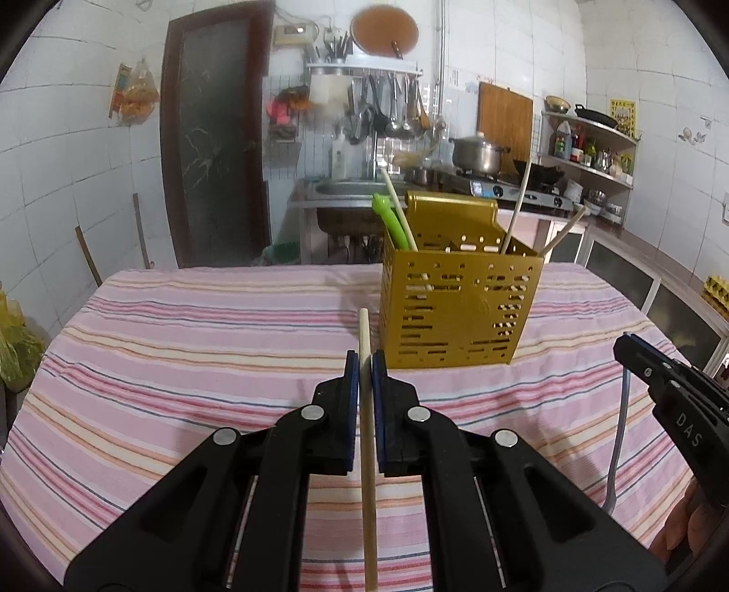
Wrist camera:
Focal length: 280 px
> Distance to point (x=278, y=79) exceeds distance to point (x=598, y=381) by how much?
0.861 metres, approximately.
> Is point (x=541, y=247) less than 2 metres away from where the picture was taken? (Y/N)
Y
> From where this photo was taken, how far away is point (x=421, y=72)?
About 1.137 metres from the camera.
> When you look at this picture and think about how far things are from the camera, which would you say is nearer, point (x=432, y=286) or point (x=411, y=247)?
The closer one is point (x=432, y=286).
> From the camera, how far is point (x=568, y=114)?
Roughly 1.197 metres from the viewpoint.
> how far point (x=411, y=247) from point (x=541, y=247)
I get 1.279 metres.
